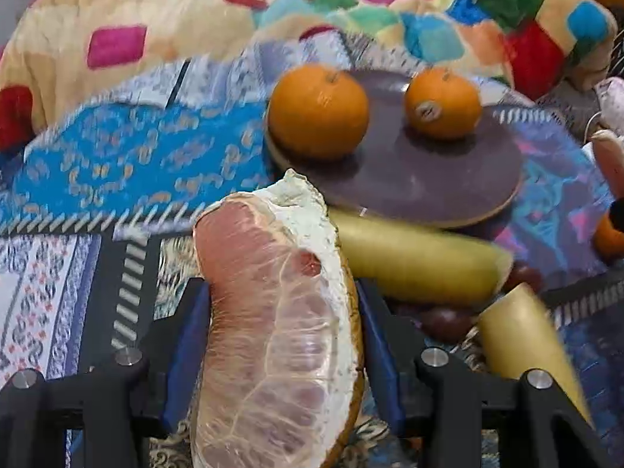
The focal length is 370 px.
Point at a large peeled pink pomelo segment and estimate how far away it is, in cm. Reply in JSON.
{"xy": [280, 386], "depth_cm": 9.0}
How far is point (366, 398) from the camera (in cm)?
14.4
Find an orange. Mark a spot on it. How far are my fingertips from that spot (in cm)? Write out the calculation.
Where the fingertips would meet: at (282, 290), depth ~ 13.1 cm
Orange: at (316, 104), depth ~ 21.2 cm
Forward = object depth - fingertip depth = 21.2 - 13.1 = 8.1 cm
Right of the fingertips ~ 2.0 cm
Down from the fingertips ~ -8.8 cm
Total distance = sqrt(forward**2 + right**2 + down**2) = sqrt(8.1**2 + 2.0**2 + (-8.8)**2) = 12.1 cm
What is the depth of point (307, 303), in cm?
10.1
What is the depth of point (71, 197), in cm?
22.8
